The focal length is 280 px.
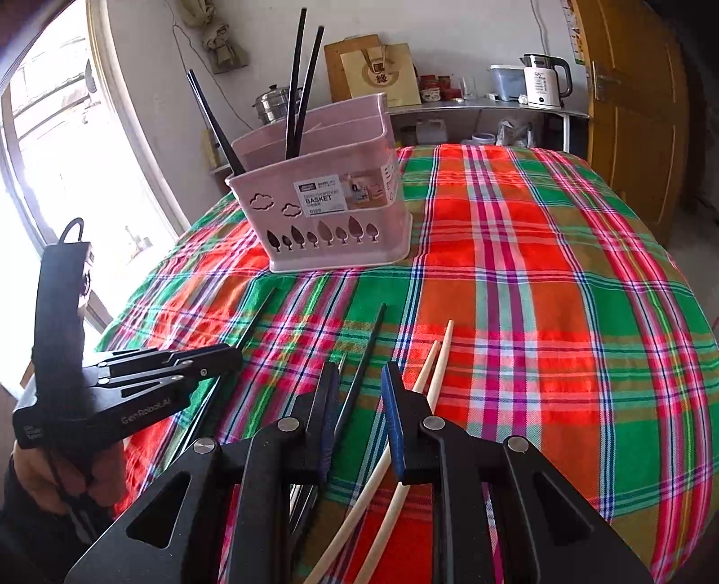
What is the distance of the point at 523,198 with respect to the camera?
0.880 ft

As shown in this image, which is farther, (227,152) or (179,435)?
(227,152)

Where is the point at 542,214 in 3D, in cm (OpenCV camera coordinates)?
(19.8, -9.4, 23.8)

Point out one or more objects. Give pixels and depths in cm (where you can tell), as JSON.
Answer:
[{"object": "wooden door", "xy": [638, 103]}, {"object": "black chopstick", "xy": [364, 360], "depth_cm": 17.4}, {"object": "kettle", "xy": [544, 81]}, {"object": "paper bag", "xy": [382, 72], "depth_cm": 90.7}]

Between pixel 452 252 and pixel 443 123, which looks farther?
pixel 443 123

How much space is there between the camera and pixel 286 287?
25.3 centimetres

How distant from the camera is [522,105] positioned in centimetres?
74.3

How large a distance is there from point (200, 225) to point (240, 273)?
0.285 meters

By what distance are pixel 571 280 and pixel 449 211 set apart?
0.151 meters

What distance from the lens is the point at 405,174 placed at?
38.2 cm

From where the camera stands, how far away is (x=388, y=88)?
0.963m

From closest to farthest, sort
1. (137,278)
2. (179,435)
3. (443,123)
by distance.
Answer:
(179,435)
(443,123)
(137,278)

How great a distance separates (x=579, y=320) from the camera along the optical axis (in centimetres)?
14.5

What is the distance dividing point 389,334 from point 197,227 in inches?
18.50

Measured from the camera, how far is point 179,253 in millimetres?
407

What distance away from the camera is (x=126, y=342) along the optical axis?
273 millimetres

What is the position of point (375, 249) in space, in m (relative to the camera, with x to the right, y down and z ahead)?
(0.015, -0.046, 0.238)

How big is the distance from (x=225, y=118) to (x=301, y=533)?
1809 millimetres
